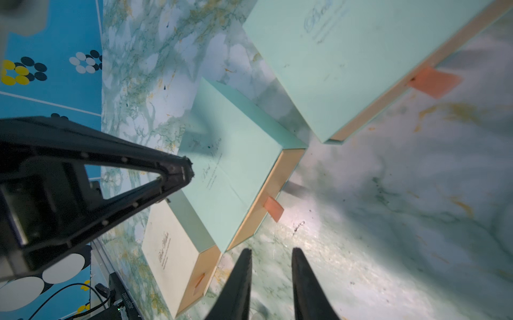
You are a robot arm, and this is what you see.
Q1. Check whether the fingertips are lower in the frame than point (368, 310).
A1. No.

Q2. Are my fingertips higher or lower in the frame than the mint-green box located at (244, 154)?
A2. In the frame, the fingertips appear lower than the mint-green box located at (244, 154).

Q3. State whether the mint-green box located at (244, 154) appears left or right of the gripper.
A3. Left for the mint-green box located at (244, 154).

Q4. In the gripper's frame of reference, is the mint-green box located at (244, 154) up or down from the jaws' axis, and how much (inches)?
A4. Around 1.5 inches up, I think.

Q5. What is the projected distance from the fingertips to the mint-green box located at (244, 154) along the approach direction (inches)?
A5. Approx. 1.6 inches.

